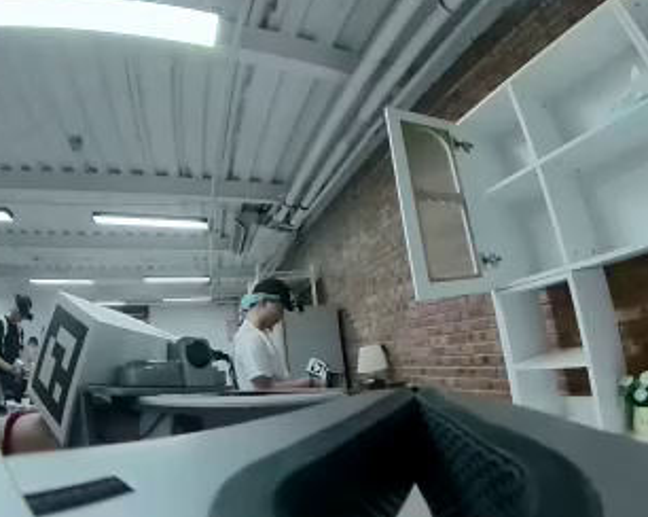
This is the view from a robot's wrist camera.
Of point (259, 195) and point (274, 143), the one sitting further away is point (259, 195).
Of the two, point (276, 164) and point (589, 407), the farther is point (276, 164).
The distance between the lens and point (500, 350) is 1.3 meters.
